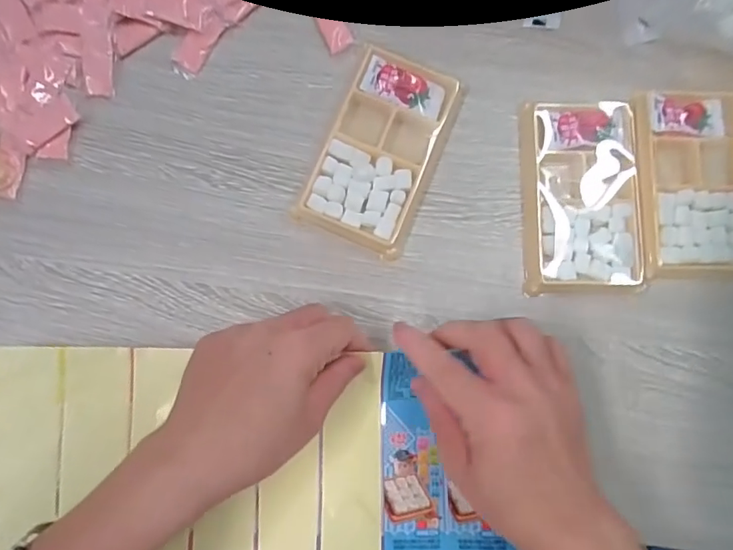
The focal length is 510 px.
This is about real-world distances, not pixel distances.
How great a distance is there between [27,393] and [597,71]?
441 millimetres

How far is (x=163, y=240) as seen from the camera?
34.9 cm

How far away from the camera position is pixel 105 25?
0.360 m

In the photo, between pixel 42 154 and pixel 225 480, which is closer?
pixel 225 480

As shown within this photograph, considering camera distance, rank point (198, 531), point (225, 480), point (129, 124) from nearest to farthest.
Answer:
point (225, 480) < point (198, 531) < point (129, 124)

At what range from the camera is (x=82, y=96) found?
0.357m

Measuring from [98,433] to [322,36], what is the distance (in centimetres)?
30.6

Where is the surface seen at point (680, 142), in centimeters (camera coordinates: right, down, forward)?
(22.2, -9.4, 36.4)

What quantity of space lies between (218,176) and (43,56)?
5.77 inches

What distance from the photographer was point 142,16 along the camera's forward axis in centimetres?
36.4

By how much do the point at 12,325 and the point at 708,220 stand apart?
0.475m

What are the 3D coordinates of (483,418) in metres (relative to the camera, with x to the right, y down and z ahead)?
(0.061, 0.074, 0.266)

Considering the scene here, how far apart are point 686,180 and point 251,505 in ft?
1.207

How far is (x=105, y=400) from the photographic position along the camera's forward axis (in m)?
0.320

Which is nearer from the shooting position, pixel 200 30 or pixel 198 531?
pixel 198 531

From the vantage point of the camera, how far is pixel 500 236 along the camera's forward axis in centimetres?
36.0

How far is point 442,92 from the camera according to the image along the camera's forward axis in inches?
14.27

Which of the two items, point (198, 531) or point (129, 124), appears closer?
point (198, 531)

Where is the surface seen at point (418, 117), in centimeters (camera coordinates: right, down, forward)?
(3.6, -11.0, 36.0)

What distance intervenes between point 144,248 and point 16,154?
0.107m

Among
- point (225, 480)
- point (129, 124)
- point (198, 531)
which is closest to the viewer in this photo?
point (225, 480)

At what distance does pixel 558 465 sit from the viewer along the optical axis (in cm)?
26.2

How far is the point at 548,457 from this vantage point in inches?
10.21
